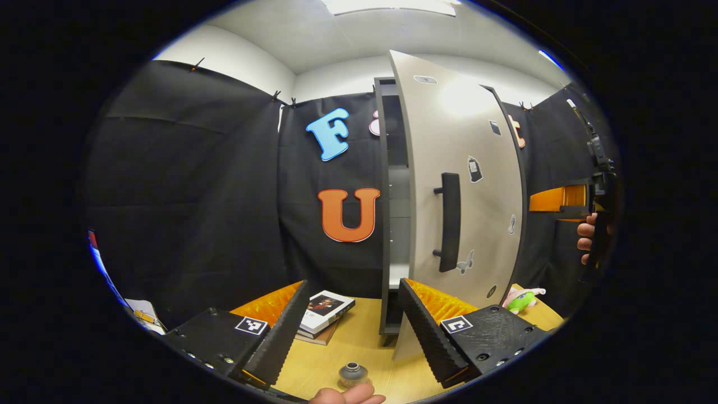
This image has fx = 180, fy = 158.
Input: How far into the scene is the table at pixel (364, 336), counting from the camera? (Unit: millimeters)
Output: Its depth is about 466mm.
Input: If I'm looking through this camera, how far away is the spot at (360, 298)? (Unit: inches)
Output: Close to 29.6in.
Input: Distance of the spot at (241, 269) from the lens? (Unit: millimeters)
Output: Around 647mm.
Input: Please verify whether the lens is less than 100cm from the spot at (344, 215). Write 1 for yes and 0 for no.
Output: 1
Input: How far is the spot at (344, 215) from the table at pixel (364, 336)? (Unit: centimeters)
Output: My estimate is 60.1cm.
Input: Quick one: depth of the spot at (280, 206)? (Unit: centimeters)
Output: Maybe 87.5cm.
